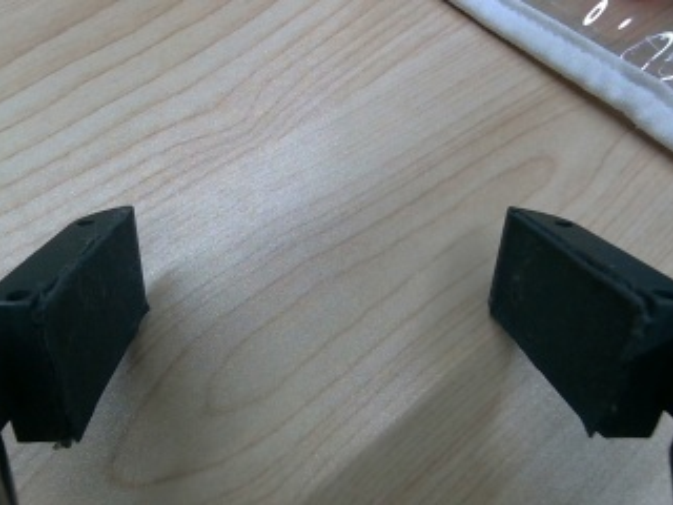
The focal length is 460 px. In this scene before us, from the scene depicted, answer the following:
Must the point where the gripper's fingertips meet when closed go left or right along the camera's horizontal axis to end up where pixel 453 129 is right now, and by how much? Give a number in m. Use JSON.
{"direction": "right", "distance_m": 0.037}

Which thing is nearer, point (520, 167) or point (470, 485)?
point (470, 485)

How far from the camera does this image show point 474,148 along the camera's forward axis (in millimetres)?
125

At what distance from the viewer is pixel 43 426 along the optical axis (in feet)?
0.21

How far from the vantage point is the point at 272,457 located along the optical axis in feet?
0.29

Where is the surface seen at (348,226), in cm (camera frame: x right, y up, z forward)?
(0.3, 0.6, 11.2)

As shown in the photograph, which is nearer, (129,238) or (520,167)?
(129,238)

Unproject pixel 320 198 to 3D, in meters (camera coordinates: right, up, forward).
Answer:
(-0.004, 0.013, 0.114)

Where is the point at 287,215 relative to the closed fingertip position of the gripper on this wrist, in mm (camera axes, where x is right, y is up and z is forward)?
(-6, 4, 4)

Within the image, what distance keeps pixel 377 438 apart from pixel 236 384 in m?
0.03

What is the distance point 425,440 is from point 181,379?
0.05 metres

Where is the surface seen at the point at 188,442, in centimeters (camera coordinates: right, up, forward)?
(-3.0, -3.8, 8.9)

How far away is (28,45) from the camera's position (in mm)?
123

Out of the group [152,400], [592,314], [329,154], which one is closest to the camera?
[592,314]

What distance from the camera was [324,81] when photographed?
0.421 ft

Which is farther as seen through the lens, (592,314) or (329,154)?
(329,154)

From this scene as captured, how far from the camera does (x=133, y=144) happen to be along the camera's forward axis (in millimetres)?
114

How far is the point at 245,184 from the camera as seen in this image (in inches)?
4.46

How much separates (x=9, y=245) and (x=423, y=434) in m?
0.10

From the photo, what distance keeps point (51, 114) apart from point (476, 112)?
0.378ft

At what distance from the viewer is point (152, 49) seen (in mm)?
127

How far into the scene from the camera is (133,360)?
0.09 metres

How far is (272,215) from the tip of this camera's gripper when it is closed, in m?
0.01

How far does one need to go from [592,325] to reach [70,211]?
110mm

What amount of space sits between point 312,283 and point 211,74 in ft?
0.22

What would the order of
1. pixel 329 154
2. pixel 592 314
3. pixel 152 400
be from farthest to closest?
pixel 329 154, pixel 152 400, pixel 592 314

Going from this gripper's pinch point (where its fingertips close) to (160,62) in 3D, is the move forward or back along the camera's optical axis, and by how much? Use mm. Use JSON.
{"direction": "forward", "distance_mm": 18}
